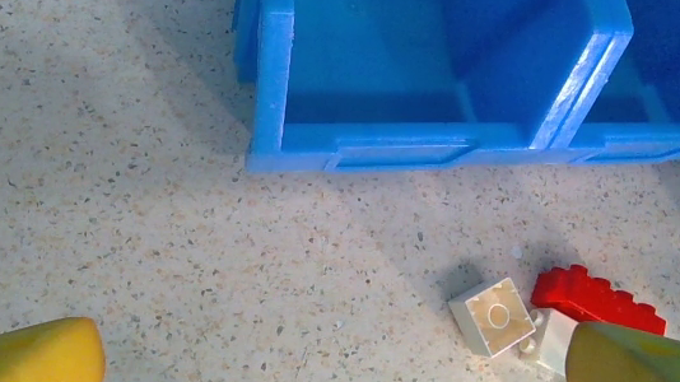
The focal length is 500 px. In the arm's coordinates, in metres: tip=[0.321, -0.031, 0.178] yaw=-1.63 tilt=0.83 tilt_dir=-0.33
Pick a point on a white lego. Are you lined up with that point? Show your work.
White lego: pixel (492, 313)
Going straight down, the gripper lands at: (241, 337)
Error right in the image ≈ 0.130 m
Error up in the image ≈ 0.012 m
Image right, in the arm's axes = (cos(yaw), sin(yaw)) = (cos(-1.63), sin(-1.63)) = (-0.059, -0.998)
Image up, in the arm's axes = (-sin(yaw), cos(yaw)) = (0.998, -0.059)
Move = error right · image right + error up · image up = 0.130 · (-0.059, -0.998) + 0.012 · (0.998, -0.059) = (0.004, -0.130) m
New position = tip + move = (0.321, -0.031) + (0.004, -0.130) = (0.325, -0.161) m
Length of the move = √(0.004² + (-0.130)²) = 0.130 m
Lined up (within 0.02 m)? 0.130 ≥ 0.02, so no
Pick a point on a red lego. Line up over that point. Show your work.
Red lego: pixel (582, 297)
Going straight down, the gripper lands at: (241, 337)
Error right in the image ≈ 0.179 m
Error up in the image ≈ 0.021 m
Image right, in the arm's axes = (cos(yaw), sin(yaw)) = (cos(-1.63), sin(-1.63)) = (-0.059, -0.998)
Image up, in the arm's axes = (-sin(yaw), cos(yaw)) = (0.998, -0.059)
Move = error right · image right + error up · image up = 0.179 · (-0.059, -0.998) + 0.021 · (0.998, -0.059) = (0.010, -0.180) m
New position = tip + move = (0.321, -0.031) + (0.010, -0.180) = (0.331, -0.211) m
Length of the move = √(0.010² + (-0.180)²) = 0.180 m
Lined up to begin with (within 0.02 m)? 0.180 ≥ 0.02, so no
